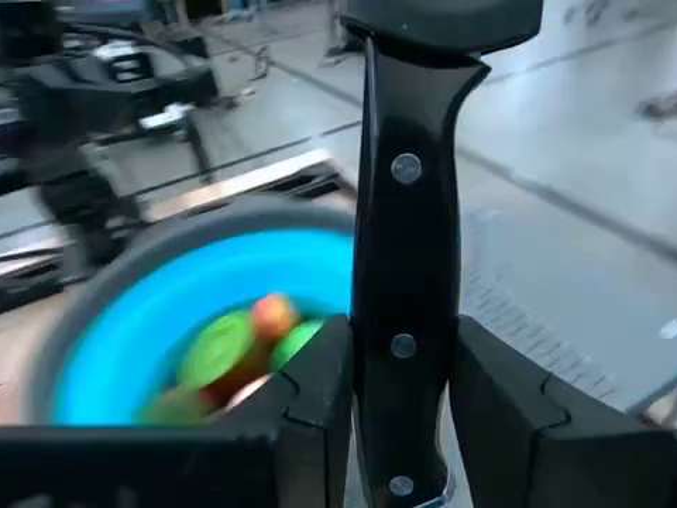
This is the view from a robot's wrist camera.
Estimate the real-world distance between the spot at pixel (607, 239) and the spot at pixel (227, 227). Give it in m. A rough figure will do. about 2.0 m
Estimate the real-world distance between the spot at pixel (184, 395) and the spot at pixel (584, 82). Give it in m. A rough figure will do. about 4.1 m
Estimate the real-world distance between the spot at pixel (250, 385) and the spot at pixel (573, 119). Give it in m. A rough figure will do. about 3.3 m
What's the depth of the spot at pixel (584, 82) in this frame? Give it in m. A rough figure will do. about 3.5 m
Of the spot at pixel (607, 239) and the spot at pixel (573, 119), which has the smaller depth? the spot at pixel (607, 239)
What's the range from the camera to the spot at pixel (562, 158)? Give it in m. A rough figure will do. about 2.6 m
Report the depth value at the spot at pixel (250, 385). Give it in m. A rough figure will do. about 0.3 m
